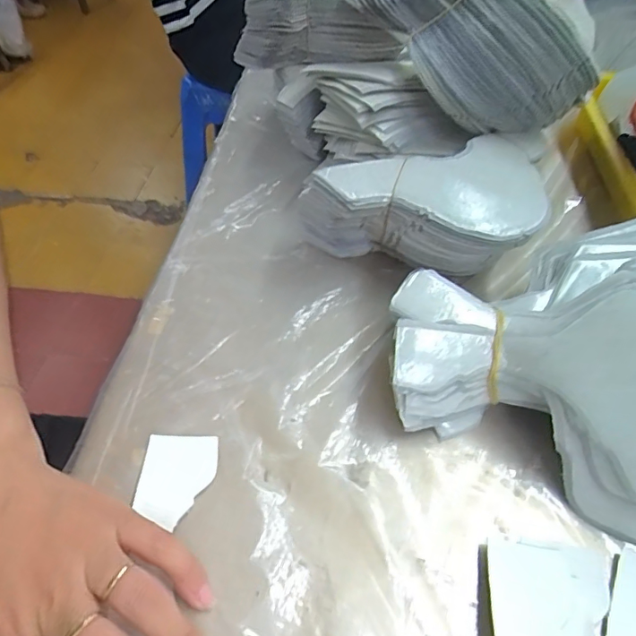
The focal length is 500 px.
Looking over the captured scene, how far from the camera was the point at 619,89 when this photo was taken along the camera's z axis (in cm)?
47.1

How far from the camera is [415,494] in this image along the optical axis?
0.877 ft

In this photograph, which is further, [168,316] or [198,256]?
[198,256]

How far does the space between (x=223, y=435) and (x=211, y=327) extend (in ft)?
0.27

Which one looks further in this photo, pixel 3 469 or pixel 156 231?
pixel 156 231

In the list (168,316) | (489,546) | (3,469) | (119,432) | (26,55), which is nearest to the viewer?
(3,469)

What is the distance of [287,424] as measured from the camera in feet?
0.95

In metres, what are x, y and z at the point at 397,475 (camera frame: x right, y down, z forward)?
(0.043, 0.086, 0.273)

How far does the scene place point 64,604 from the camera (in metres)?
0.20

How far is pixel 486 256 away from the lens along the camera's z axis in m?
0.32

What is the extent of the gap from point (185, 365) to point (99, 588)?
0.450ft

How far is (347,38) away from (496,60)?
0.469ft

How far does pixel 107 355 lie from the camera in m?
1.27

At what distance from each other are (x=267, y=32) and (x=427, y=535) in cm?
38.8

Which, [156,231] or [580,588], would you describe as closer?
[580,588]

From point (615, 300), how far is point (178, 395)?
9.66 inches

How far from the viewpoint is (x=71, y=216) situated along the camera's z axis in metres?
1.56

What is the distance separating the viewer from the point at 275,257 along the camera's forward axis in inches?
14.95

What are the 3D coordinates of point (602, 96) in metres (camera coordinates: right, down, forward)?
(0.270, -0.210, 0.474)

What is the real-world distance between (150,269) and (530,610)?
1468mm

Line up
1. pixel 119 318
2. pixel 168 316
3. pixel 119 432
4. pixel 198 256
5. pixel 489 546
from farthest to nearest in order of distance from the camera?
pixel 119 318 → pixel 198 256 → pixel 168 316 → pixel 119 432 → pixel 489 546

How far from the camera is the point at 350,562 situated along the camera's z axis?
0.24 m

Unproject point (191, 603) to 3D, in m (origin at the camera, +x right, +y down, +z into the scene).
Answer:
(-0.058, 0.130, 0.227)
